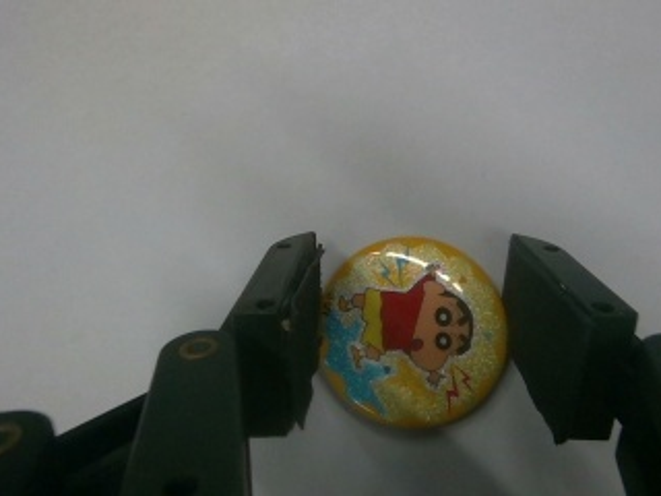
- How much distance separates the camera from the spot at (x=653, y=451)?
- Roughly 57 mm.
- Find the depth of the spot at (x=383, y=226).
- Roughly 118 mm.
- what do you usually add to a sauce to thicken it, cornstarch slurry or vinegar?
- Cornstarch slurry
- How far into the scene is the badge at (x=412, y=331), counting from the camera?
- Roughly 86 mm.
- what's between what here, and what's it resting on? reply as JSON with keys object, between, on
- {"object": "round cartoon badge", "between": "two gripper jaws", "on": "whitish surface"}
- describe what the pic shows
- A round, shiny yellow badge with a cartoon character in a red top sits between two dark gripper jaws on a plain whitish surface.
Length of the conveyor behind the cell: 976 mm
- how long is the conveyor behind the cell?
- 976 mm
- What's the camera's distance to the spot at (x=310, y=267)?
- Roughly 87 mm.
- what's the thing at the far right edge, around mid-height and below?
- It's a dark gripper finger.
